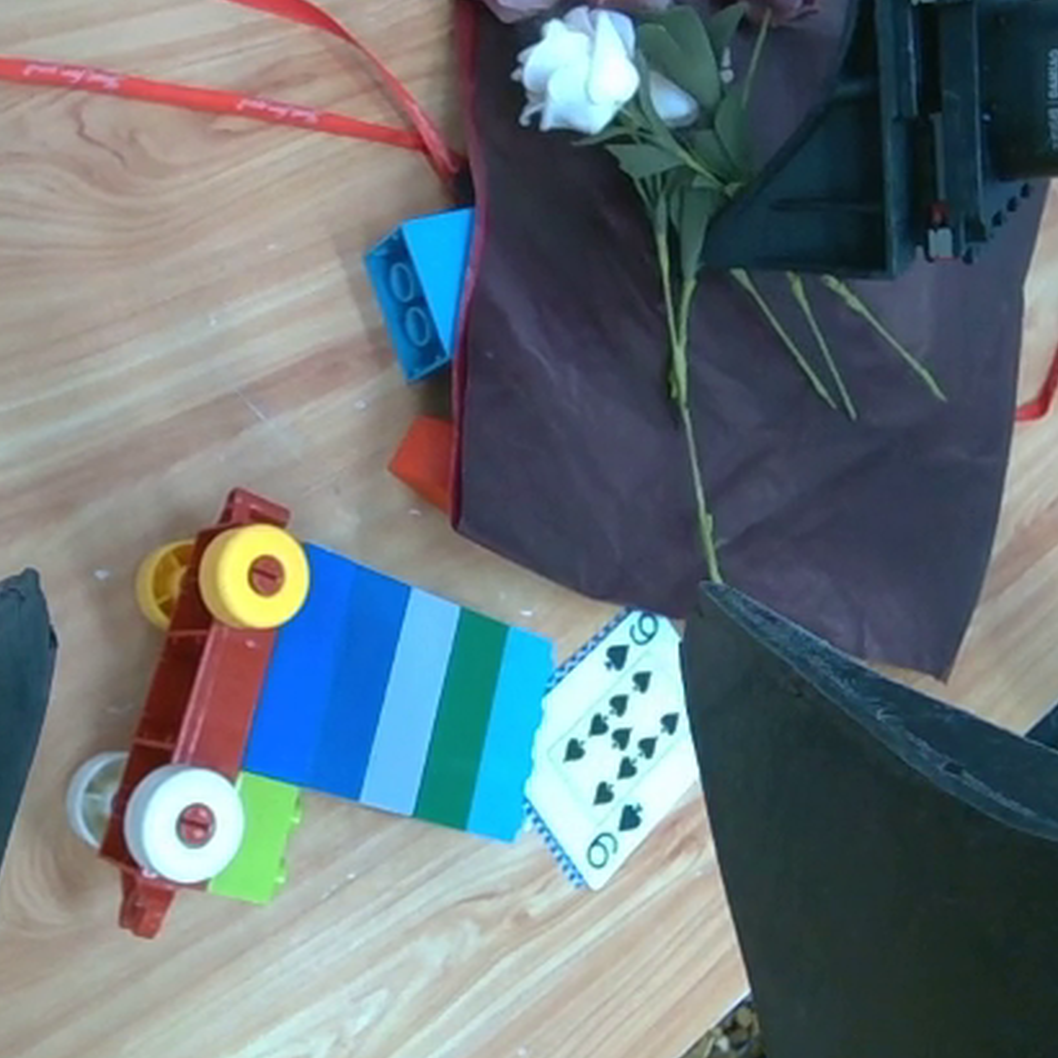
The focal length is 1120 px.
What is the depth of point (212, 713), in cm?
29.0
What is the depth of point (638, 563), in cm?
39.9
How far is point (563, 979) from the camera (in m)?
0.369
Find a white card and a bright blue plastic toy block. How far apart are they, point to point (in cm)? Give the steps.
White card: at (618, 759), depth ≈ 39.4 cm
Bright blue plastic toy block: at (421, 261), depth ≈ 36.3 cm
Gap in the image plane ≈ 18.4 cm
Depth gap = 39.4 − 36.3 = 3.1 cm
Total distance = √(gap in the image plane² + depth gap²) = √(18.4² + 3.1²) = 18.7 cm
